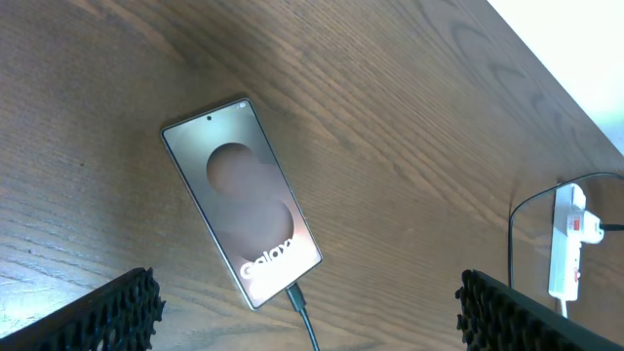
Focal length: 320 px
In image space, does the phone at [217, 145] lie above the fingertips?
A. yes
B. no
A.

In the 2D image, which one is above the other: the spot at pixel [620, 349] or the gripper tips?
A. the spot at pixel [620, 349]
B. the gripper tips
B.

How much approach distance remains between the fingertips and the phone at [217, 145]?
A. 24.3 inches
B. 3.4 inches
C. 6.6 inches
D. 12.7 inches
C.

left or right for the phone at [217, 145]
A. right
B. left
B.

